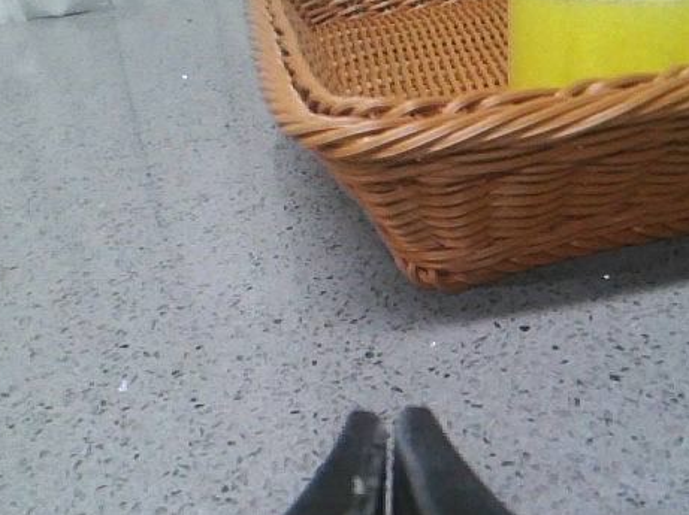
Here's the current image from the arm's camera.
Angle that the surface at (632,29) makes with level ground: 81 degrees
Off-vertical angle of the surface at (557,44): 3 degrees
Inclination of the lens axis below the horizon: 32 degrees
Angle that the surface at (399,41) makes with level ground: 1 degree
